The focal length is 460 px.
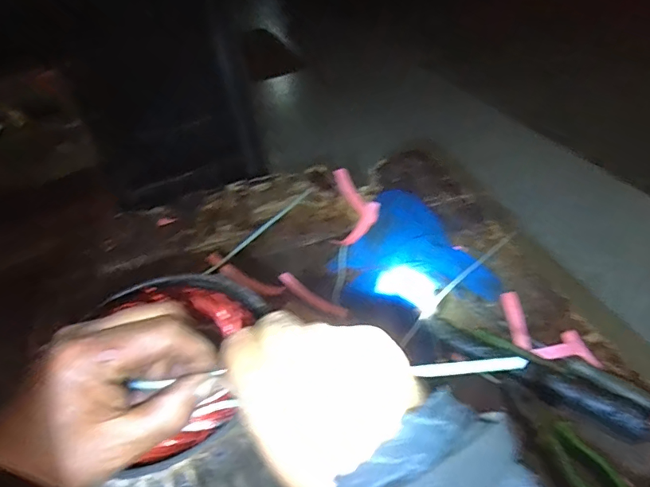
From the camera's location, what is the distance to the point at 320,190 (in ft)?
2.924

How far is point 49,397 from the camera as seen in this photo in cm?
23.5

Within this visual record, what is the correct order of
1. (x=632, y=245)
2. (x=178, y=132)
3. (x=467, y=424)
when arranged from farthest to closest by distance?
(x=632, y=245) → (x=178, y=132) → (x=467, y=424)

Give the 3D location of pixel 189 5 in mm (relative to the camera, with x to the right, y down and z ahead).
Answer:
(-288, -514, 1010)

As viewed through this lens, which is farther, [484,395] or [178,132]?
[178,132]

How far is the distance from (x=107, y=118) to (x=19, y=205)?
222mm

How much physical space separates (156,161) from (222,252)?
599 mm

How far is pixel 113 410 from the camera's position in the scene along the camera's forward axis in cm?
25.3

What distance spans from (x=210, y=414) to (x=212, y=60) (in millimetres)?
1029

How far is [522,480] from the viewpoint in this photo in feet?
0.640

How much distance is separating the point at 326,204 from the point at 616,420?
1.802ft

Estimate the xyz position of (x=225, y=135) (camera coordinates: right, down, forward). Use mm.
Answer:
(-274, -301, 1302)

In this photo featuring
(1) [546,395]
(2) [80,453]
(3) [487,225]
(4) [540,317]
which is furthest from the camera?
(3) [487,225]

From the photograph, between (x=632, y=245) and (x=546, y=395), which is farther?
(x=632, y=245)

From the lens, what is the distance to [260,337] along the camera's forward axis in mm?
252

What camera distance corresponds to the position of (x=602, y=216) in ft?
4.724

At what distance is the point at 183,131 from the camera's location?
120.9 centimetres

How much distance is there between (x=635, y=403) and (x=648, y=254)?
42.74 inches

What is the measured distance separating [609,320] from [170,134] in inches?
55.78

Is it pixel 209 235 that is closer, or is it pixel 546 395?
pixel 546 395

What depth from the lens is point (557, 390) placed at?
0.494m

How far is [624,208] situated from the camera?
138.7cm

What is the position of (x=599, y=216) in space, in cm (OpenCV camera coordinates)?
(91.7, -9.2, 145.2)
